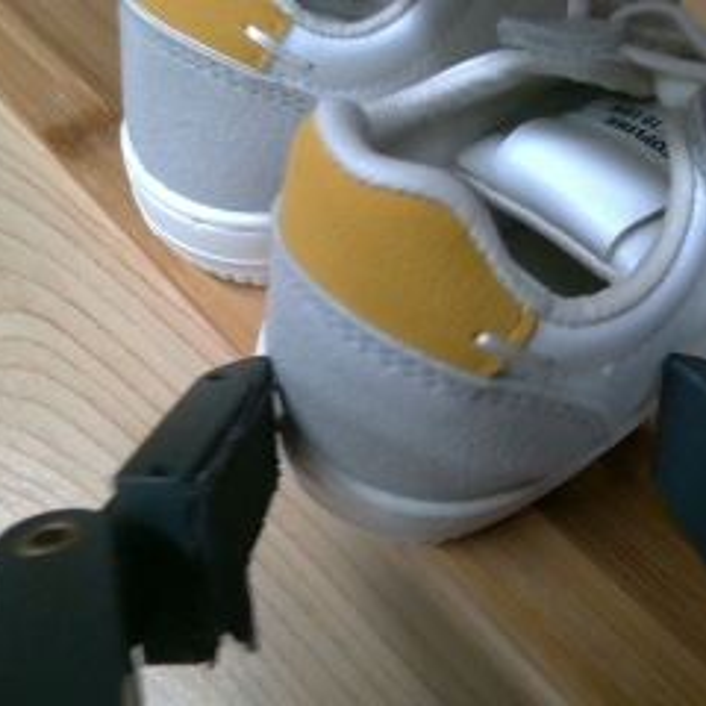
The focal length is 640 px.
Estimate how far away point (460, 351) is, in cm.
7.9
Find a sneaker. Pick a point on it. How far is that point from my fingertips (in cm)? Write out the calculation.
Where the fingertips would meet: at (464, 389), depth ≈ 11.2 cm
Sneaker: at (604, 204), depth ≈ 9.0 cm
Forward = object depth - fingertip depth = 9.0 - 11.2 = -2.2 cm
Right of the fingertips ≈ 1.8 cm
Down from the fingertips ≈ -2.7 cm
Total distance = √(forward² + right² + down²) = √((-2.2)² + 1.8² + (-2.7)²) = 3.9 cm
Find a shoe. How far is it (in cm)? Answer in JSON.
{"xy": [230, 63], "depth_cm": 11.5}
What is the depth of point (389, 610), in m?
0.122
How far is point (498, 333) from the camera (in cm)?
7.9
